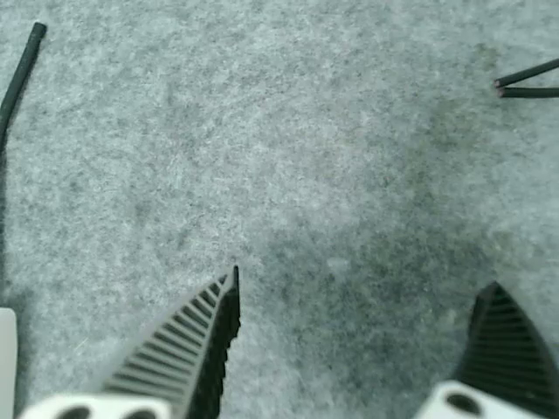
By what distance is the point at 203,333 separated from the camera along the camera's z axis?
9.3cm

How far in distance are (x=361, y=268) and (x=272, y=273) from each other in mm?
35

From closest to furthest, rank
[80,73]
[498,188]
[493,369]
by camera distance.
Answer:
[493,369] → [498,188] → [80,73]

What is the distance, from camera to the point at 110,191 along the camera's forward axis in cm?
17.2

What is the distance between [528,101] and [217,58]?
134 mm

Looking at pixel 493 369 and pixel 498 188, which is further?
pixel 498 188

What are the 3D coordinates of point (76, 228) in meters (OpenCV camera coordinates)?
(-0.087, 0.008, 0.170)

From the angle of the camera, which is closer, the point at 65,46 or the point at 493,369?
the point at 493,369

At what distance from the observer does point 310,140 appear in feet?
0.549

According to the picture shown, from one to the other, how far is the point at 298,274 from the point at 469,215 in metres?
0.071

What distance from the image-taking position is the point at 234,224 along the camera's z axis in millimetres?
163

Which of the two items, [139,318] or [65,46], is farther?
[65,46]

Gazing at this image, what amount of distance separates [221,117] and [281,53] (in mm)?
40

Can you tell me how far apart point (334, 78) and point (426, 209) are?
0.224ft

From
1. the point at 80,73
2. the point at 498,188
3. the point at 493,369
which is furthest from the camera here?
the point at 80,73

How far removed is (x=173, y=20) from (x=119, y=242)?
0.107m

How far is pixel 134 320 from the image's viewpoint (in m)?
0.159

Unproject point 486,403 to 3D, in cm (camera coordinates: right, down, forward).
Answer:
(3.7, 3.4, 7.0)

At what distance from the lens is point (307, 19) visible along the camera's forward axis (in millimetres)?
180

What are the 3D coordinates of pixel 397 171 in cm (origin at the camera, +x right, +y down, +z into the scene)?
(4.9, -1.6, 16.1)

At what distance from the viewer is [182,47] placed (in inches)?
7.21

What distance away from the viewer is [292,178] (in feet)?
0.540

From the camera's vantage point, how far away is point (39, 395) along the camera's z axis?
6.14 inches
